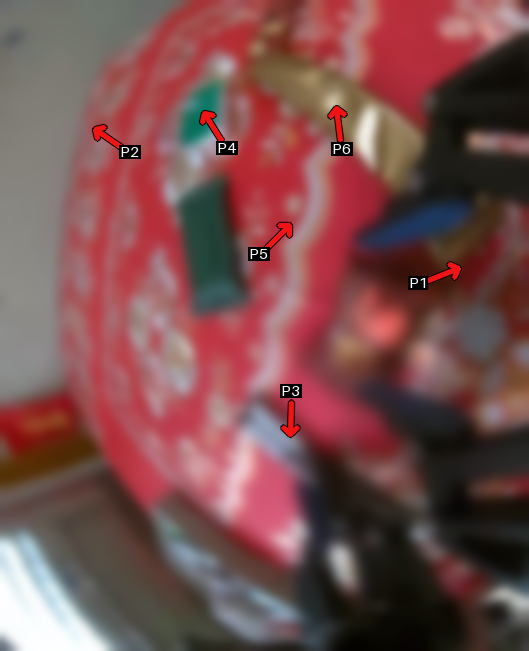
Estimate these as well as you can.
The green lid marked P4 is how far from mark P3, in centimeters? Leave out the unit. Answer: 23.1
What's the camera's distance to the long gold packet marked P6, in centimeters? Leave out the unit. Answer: 10.5
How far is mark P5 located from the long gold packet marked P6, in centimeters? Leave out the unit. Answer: 7.3
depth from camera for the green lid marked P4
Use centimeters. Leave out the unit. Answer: 16.3
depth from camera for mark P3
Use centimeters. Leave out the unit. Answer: 17.0
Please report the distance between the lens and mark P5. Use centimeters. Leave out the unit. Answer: 15.8
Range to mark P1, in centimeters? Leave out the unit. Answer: 10.6
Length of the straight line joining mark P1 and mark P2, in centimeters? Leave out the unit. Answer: 55.5
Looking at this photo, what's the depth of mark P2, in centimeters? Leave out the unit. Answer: 34.4
